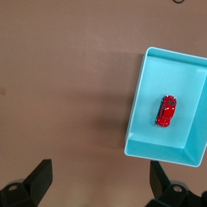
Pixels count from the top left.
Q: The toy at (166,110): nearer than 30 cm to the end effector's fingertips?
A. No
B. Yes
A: A
